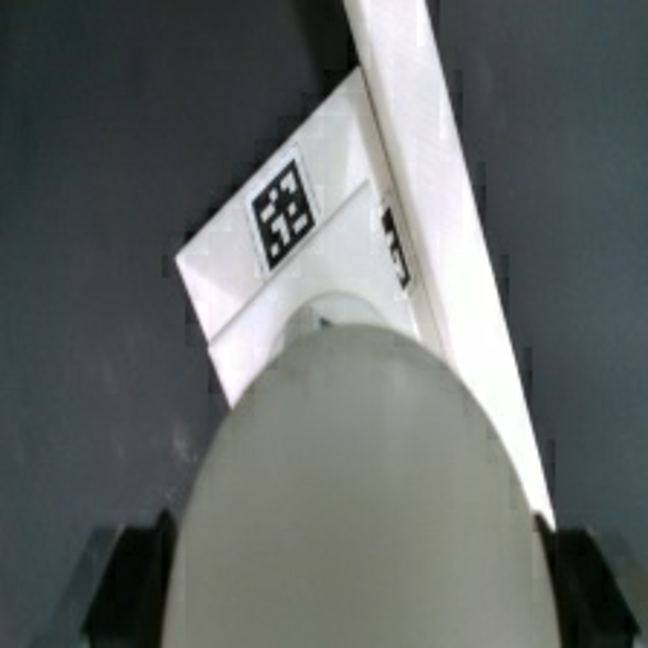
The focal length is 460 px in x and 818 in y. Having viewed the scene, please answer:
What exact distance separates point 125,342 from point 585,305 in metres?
0.209

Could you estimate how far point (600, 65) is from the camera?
20.1 cm

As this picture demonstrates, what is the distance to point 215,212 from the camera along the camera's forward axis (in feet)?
0.632

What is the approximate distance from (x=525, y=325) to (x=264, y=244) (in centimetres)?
12.3

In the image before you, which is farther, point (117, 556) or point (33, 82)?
point (33, 82)

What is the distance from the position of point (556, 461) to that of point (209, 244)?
6.90 inches

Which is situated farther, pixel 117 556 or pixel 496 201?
pixel 496 201

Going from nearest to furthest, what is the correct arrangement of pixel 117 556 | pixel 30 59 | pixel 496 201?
pixel 117 556, pixel 30 59, pixel 496 201

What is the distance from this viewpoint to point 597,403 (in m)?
0.224

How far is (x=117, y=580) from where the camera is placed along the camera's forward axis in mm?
80

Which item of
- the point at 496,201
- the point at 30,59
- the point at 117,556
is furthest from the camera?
the point at 496,201

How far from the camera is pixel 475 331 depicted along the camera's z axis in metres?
0.180

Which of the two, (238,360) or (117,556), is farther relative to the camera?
(238,360)

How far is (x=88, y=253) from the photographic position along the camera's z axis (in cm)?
19.0

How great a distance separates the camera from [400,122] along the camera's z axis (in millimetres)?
165

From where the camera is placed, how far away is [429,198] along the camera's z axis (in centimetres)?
17.1

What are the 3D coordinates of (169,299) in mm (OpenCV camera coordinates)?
(-68, -5, 196)

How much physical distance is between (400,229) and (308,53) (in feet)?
0.183

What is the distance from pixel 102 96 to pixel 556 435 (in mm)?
221

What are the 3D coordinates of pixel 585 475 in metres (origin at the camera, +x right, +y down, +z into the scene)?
(0.128, 0.044, 0.229)

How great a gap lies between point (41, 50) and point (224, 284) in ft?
0.281

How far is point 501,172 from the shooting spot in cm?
20.3

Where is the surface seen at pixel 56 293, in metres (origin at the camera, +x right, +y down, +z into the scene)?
(-0.113, -0.006, 0.191)
